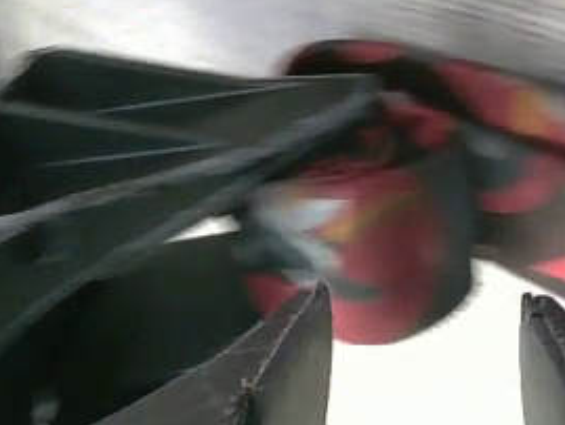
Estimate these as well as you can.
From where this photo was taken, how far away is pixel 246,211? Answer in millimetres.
181 millimetres

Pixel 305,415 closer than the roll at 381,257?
yep

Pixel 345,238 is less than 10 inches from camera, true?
yep

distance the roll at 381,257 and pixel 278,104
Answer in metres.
0.043 metres

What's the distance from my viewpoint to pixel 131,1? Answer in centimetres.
29.1 centimetres

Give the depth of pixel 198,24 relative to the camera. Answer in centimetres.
26.1 centimetres

